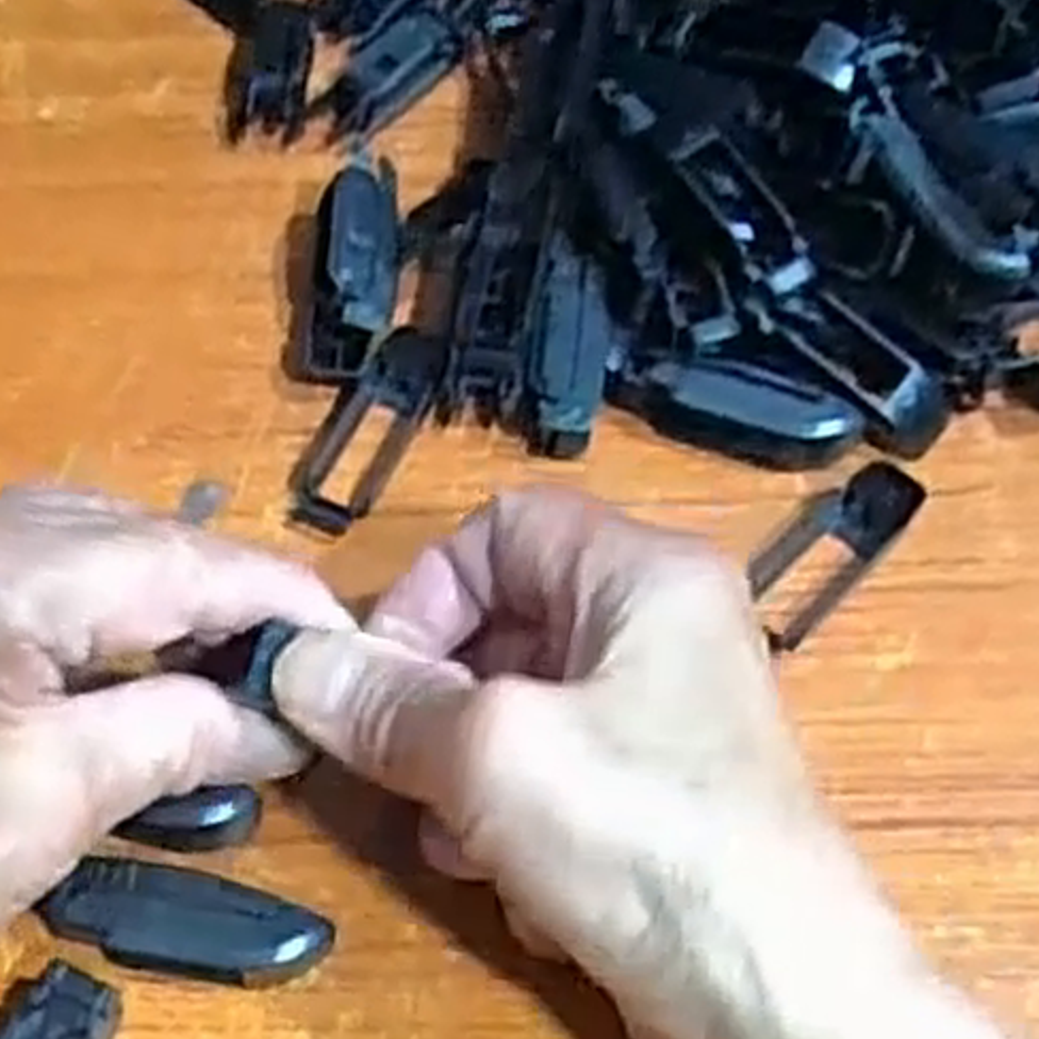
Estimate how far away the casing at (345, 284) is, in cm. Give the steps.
Endpoints: (368, 158), (344, 380)
True span ≈ 5.4 cm
Apparent span = √((368 − 344)² + (380 − 158)²) = 223 px
Focal length ≈ 1640 px
Distance = focal length × true span / apparent span = 1640 × 5.4 / 223 = 39.7 cm
